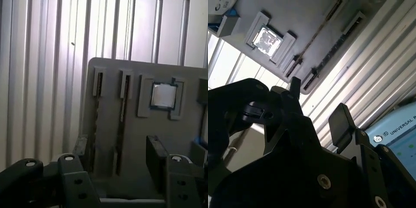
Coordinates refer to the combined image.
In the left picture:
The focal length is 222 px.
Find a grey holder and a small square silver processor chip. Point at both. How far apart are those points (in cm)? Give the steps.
Grey holder: at (146, 128), depth ≈ 31.5 cm
Small square silver processor chip: at (164, 95), depth ≈ 30.2 cm
Offset across the image ≈ 5.3 cm
Depth offset = 31.5 − 30.2 = 1.3 cm
Total distance = √(offset across the image² + depth offset²) = √(5.3² + 1.3²) = 5.5 cm
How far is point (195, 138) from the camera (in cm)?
32.1
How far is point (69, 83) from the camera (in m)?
0.312
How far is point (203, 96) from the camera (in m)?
0.302
